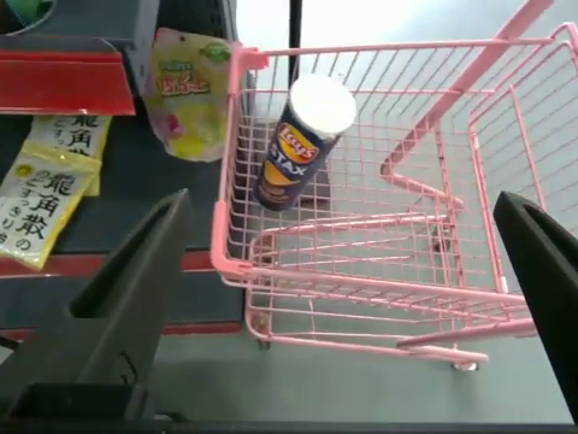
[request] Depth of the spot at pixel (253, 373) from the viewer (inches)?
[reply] 40.8
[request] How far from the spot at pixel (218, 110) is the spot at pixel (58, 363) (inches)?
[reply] 22.7
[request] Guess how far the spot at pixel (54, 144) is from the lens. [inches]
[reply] 26.4
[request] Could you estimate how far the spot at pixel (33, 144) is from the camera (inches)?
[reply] 26.3
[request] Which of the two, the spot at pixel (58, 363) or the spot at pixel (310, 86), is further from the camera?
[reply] spot at pixel (310, 86)
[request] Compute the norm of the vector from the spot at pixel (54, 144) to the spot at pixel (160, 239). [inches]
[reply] 26.8
